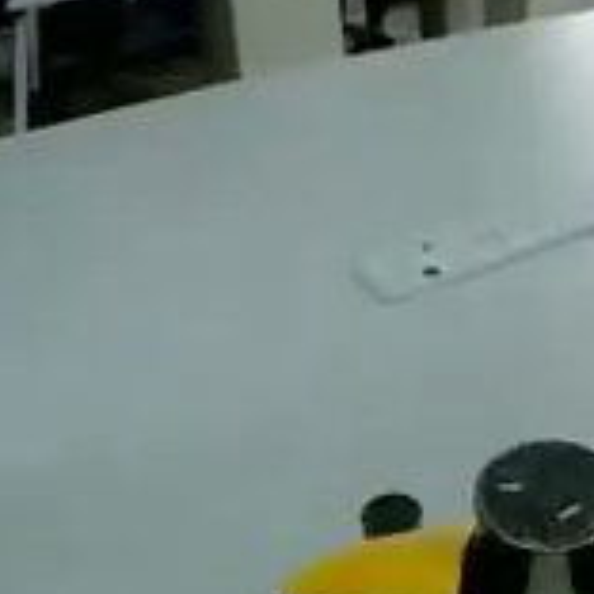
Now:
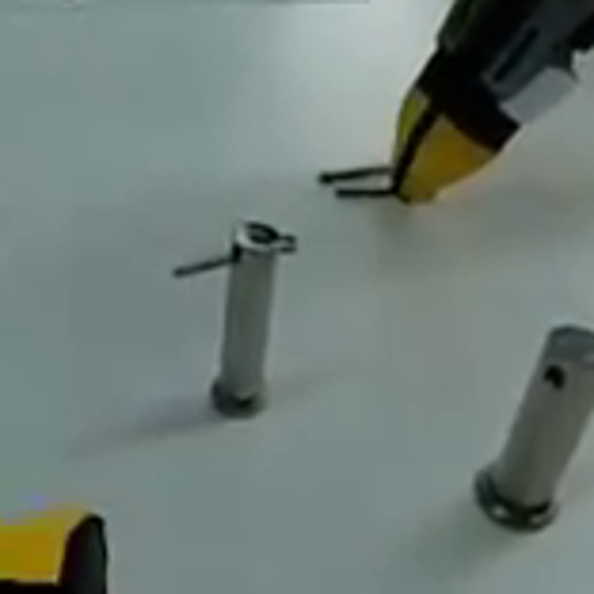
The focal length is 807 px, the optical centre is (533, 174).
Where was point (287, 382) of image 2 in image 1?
out of view
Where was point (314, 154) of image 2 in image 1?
out of view
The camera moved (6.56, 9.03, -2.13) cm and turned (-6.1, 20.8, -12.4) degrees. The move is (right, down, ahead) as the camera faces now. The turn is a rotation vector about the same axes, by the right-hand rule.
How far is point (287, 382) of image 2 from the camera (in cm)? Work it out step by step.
Same point in image 1: out of view, so can't triangulate
Depth by eye: about 25.2 cm
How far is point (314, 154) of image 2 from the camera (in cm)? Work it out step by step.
Same point in image 1: out of view, so can't triangulate
Depth by eye: about 39.3 cm
